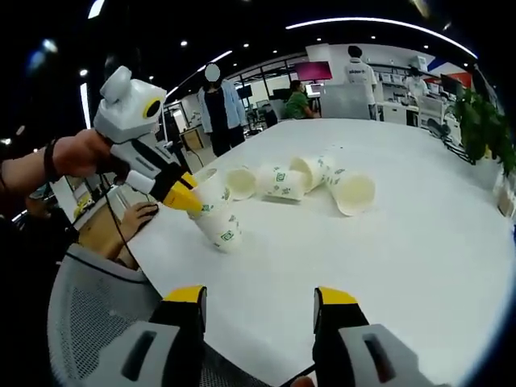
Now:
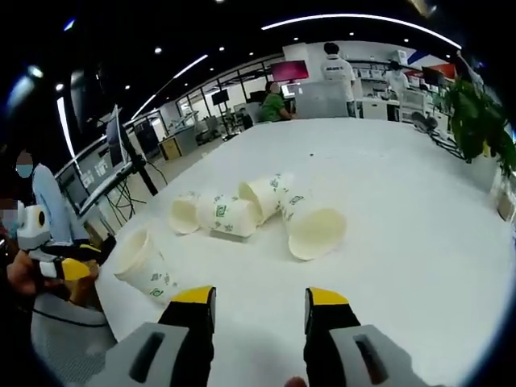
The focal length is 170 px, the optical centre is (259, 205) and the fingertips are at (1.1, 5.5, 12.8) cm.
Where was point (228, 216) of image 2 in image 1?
[287, 181]
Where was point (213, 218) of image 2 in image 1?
[273, 182]
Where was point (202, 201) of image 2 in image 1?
[262, 170]
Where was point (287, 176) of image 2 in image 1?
[328, 158]
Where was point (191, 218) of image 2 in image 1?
[248, 185]
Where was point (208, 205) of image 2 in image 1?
[268, 173]
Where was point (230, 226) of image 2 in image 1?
[287, 189]
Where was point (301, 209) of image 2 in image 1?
[346, 175]
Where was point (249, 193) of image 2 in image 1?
[303, 166]
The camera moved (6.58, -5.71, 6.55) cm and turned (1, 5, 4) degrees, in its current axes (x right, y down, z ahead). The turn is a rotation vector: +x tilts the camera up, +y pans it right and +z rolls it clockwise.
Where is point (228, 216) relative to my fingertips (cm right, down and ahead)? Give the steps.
Match in image 1: (287, 181)
Lens distortion: small
Without the rotation = (287, 181) rotated by (-1, -5, -4) degrees = (270, 183)
Shift in x = 270 - 228 = 42 px
Pixels from centre = 270 - 259 = 11 px
Depth = (focal length * move right - pixels from centre * move ahead) / shift = (170 * 6.58 - 11 * 6.55) / 42 = (1118.6 - 72.05) / 42 = 1046.55 / 42 = 24.9 cm
Right of the camera = (x - centre x) * depth / focal length = (228 - 259) * 24.9 / 170 = -4.5 cm
Down from the camera = (y - centre y) * depth / focal length = (216 - 205) * 24.9 / 170 = 1.6 cm
From the fingertips = (right, down, depth) - fingertips = (-4.5, 1.6, 24.9) - (1.1, 5.5, 12.8) = (-5.6, -3.9, 12.1) cm
Would closing now pinch that exact spot? no
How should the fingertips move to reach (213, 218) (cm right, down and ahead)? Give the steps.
Match in image 1: (273, 182)
Lens distortion: small
Without the rotation = (273, 182) rotated by (-1, -5, -4) degrees = (257, 185)
Shift in x = 257 - 213 = 44 px
Pixels from centre = 257 - 259 = -2 px
Depth = (focal length * move right - pixels from centre * move ahead) / shift = (170 * 6.58 - (-2) * 6.55) / 44 = (1118.6 - (-13.1)) / 44 = 1131.7 / 44 = 25.7 cm
Right of the camera ~ -7.2 cm
Down from the camera ~ 2.0 cm
From the fingertips = (right, down, depth) - fingertips = (-7.2, 2.0, 25.7) - (1.1, 5.5, 12.8) = (-8.3, -3.5, 12.9) cm
Would closing now pinch that exact spot? no
